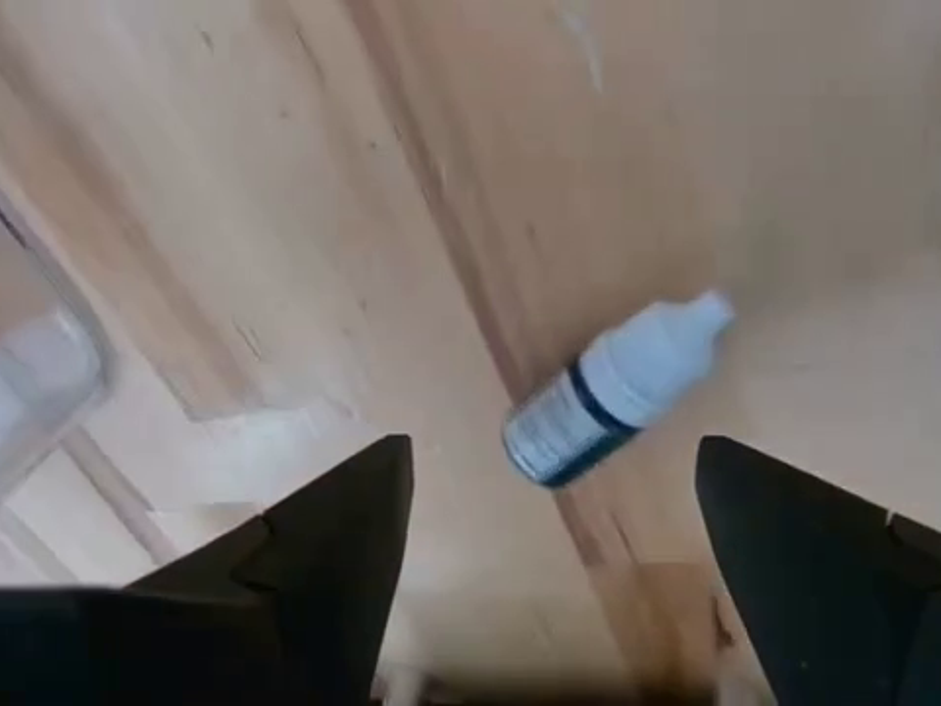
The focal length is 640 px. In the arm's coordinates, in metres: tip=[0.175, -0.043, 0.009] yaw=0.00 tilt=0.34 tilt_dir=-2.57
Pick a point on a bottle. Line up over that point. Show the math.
Bottle: at (645, 359)
Going straight down, the gripper lands at: (583, 398)
Gap right in the picture ~ 0.011 m
Gap up in the picture ~ 0.011 m
Picture right, in the arm's axes = (cos(yaw), sin(yaw)) = (cos(0.00), sin(0.00)) = (1.000, 0.000)
Picture up, in the arm's axes = (-sin(yaw), cos(yaw)) = (0.000, 1.000)
Move = gap right * picture right + gap up * picture up = 0.011 * (1.000, 0.000) + 0.011 * (0.000, 1.000) = (0.011, 0.011) m
Target = tip + move = (0.175, -0.043) + (0.011, 0.011) = (0.186, -0.032) m
Distance to move = sqrt(0.011**2 + 0.011**2) = 0.016 m
Lined up already (within 0.02 m)? 0.016 < 0.02, so yes
